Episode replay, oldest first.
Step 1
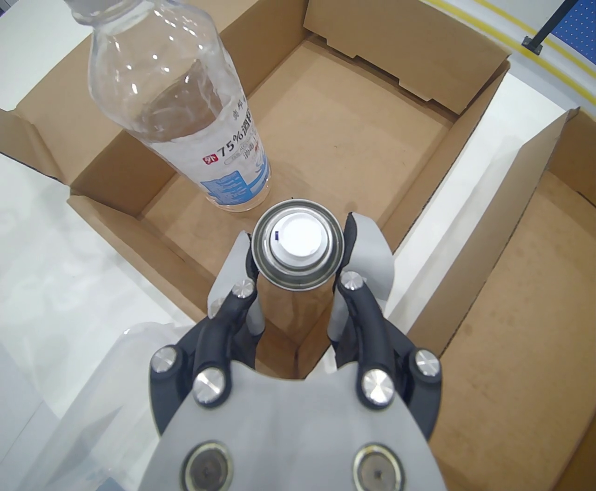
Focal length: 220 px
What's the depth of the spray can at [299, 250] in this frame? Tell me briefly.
Around 0.086 meters.
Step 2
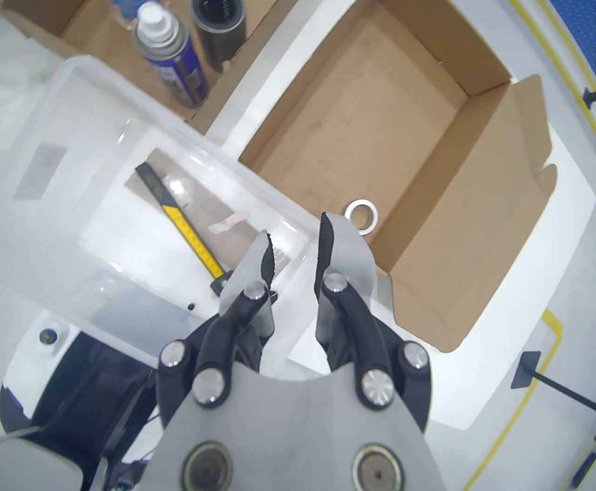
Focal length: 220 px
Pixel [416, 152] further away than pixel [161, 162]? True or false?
true
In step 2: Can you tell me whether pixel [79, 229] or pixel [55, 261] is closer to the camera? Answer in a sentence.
Pixel [55, 261] is closer.
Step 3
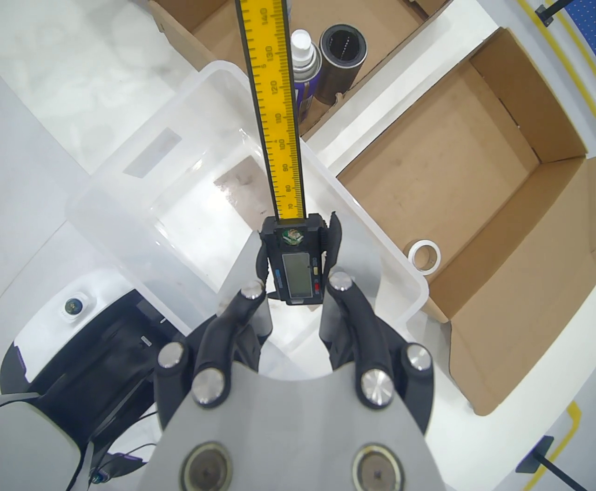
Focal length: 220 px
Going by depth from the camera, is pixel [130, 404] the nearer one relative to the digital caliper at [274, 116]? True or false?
false
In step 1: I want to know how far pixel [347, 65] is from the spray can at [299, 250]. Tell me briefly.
Roughly 0.265 meters in a straight line.
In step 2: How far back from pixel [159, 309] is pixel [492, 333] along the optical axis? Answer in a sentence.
That's about 0.150 meters.
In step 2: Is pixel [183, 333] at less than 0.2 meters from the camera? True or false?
false
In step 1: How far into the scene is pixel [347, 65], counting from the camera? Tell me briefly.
Depth: 0.249 meters.
